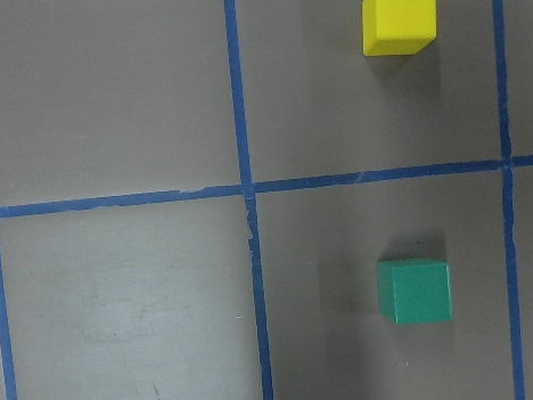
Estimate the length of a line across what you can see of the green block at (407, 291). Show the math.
True size ≈ 6.2 cm
Endpoints: (378, 293), (450, 289)
Apparent size = √((450 - 378)² + (293 - 289)²) = 72 px
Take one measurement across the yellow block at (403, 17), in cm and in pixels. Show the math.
True size ≈ 6.1 cm
Endpoints: (362, 17), (436, 17)
Apparent size = 436 - 362 = 74 px
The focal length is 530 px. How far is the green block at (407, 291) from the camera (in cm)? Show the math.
Distance = focal length · true size / apparent size = 530 · 6.2 / 72 = 45.6 cm
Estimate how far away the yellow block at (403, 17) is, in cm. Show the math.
Distance = focal length · true size / apparent size = 530 · 6.1 / 74 = 43.7 cm
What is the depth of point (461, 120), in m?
0.485
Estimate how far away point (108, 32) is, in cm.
47.4
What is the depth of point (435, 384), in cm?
50.1
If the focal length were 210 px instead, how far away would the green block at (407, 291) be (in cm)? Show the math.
Distance = focal length · true size / apparent size = 210 · 6.2 / 72 = 18.1 cm
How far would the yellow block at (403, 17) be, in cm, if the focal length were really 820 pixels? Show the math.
Distance = focal length · true size / apparent size = 820 · 6.1 / 74 = 67.6 cm
